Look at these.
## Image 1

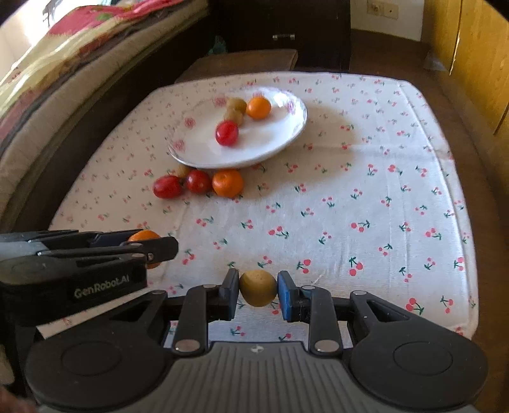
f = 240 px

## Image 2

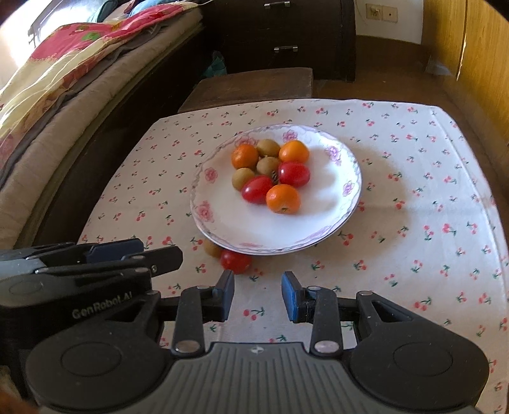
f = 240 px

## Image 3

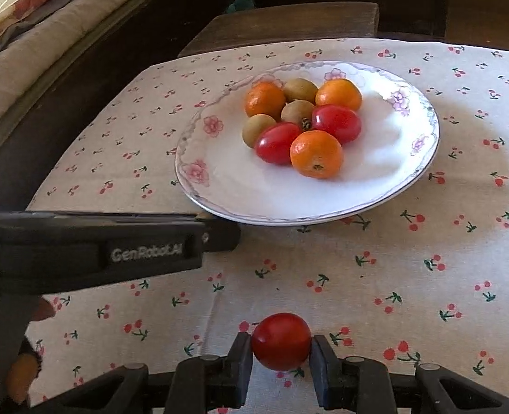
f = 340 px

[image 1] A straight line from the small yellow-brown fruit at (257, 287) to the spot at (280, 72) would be 0.430 m long.
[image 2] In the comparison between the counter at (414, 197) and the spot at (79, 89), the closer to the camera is the counter at (414, 197).
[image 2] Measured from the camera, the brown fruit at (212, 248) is 0.229 m away.
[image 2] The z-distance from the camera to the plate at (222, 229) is 0.238 m.
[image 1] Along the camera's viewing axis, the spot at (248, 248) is 0.225 m out.
